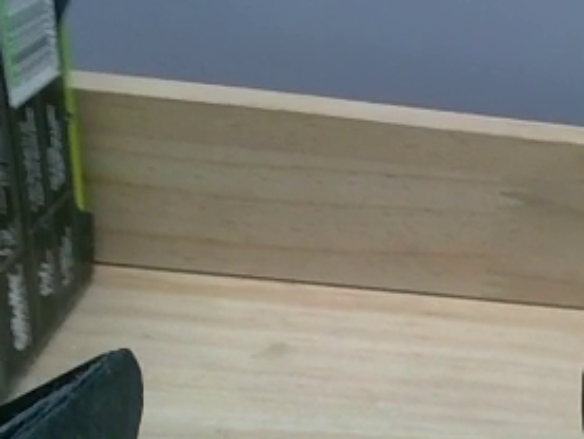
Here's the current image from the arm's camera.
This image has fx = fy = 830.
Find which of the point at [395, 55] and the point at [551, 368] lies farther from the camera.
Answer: The point at [395, 55]
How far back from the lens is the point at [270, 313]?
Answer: 8.8 in
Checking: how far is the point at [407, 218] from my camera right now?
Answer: 8.8 in
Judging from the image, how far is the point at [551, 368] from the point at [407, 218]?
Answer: 2.2 in
